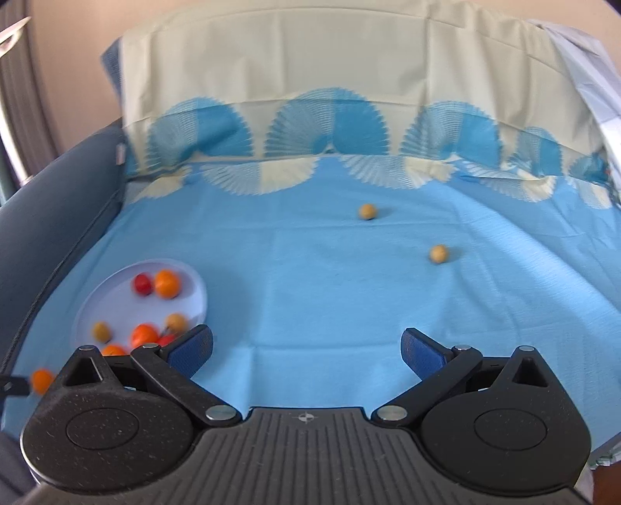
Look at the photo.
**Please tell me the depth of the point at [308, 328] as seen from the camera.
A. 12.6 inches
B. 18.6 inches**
A

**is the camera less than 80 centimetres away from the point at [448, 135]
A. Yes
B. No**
A

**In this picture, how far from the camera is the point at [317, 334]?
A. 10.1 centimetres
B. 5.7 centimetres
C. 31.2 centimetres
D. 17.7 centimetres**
C

